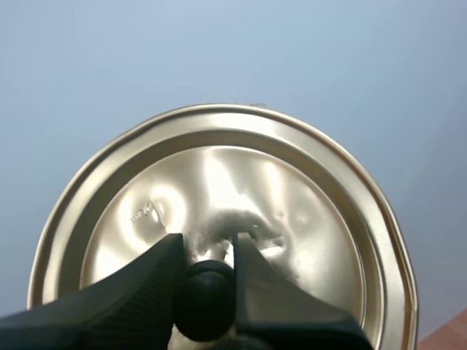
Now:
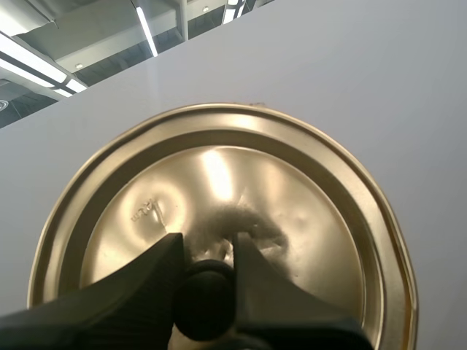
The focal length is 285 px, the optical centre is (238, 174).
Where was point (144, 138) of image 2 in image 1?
moved
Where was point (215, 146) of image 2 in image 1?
moved
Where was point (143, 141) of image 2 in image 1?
moved
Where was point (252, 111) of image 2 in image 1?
moved
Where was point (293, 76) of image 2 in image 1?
out of view
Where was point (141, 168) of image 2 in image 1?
moved
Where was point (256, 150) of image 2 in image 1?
moved
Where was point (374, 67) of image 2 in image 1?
out of view
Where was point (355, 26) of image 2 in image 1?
out of view
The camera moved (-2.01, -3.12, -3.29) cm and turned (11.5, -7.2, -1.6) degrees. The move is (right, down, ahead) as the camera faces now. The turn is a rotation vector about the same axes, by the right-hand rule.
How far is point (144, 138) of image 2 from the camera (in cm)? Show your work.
In image 1: it moved, so can't triangulate
Depth ≈ 13.6 cm
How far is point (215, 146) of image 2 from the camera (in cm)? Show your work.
In image 1: it moved, so can't triangulate
Depth ≈ 14.1 cm
